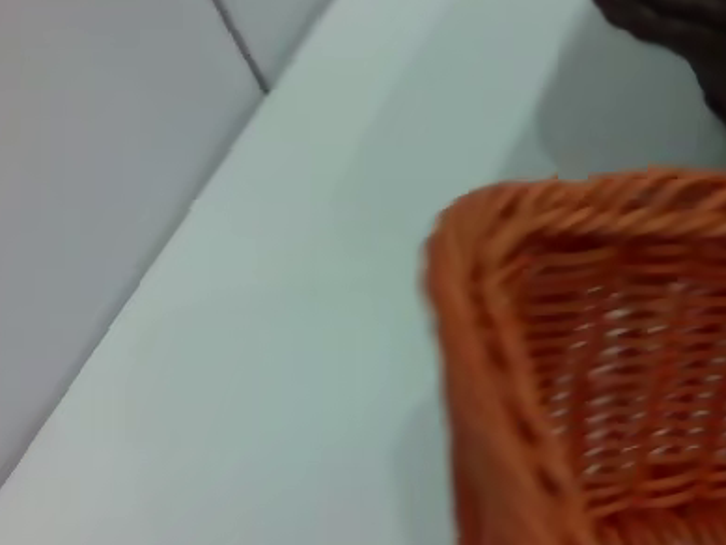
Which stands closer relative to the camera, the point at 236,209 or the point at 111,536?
the point at 111,536

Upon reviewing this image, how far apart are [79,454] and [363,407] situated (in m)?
0.132

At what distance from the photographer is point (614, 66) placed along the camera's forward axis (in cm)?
54.6

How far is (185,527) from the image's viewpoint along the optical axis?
0.466 m

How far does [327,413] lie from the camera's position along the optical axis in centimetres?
47.6

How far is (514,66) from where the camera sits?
0.569 meters

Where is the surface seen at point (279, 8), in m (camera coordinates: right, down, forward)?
(-0.043, -0.134, 0.581)

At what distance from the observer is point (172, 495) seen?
0.477m

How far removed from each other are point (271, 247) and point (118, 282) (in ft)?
0.250

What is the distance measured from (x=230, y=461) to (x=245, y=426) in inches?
0.67

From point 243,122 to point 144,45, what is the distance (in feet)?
0.268

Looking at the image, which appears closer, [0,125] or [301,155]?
[0,125]

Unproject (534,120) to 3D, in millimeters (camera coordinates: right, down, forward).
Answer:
(82, -73, 544)

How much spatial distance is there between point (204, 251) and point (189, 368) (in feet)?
0.219

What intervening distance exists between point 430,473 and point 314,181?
0.575 ft

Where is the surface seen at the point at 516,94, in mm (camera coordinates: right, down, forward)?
(75, -87, 558)

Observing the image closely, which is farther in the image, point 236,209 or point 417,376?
point 236,209

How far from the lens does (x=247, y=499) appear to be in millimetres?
463

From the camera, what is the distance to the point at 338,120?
579 mm

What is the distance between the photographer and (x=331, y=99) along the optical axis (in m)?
0.589

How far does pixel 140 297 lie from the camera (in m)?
0.546
